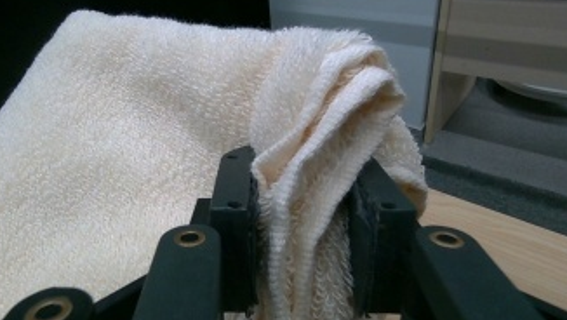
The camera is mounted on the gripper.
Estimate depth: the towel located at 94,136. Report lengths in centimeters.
~13.4 cm

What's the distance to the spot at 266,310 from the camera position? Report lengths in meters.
~0.083 m

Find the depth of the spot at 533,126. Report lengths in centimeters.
~158.6 cm

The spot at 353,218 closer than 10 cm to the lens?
Yes

